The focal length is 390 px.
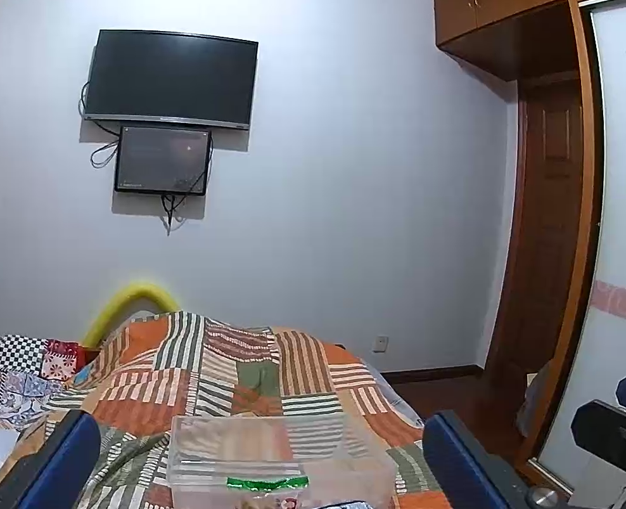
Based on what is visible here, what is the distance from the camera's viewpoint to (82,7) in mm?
1317

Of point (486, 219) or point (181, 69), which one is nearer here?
point (181, 69)

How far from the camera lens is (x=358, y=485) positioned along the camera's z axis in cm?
37.1

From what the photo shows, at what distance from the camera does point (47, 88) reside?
132.8 centimetres

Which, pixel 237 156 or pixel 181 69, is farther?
pixel 237 156

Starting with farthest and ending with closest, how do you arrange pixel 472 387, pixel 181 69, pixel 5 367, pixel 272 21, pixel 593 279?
1. pixel 472 387
2. pixel 272 21
3. pixel 181 69
4. pixel 593 279
5. pixel 5 367

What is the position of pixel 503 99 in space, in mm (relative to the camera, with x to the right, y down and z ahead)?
(1302, -1069, 2267)

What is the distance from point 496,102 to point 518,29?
74.3 centimetres

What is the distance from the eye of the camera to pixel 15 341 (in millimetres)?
886

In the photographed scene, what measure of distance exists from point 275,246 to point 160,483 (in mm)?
1470

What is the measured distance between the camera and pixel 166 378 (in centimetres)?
70.6

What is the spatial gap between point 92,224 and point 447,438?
5.659 ft

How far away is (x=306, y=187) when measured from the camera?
1.843 meters

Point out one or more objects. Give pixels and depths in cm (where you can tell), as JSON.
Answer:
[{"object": "bed", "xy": [237, 374], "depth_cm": 81.3}, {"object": "clear plastic box", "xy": [281, 457]}]

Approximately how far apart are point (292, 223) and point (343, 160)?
0.408 metres

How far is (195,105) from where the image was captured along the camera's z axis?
152.8cm

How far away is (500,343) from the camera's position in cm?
227.8

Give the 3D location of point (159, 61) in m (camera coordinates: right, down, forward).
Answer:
(-0.622, -0.855, 1.441)
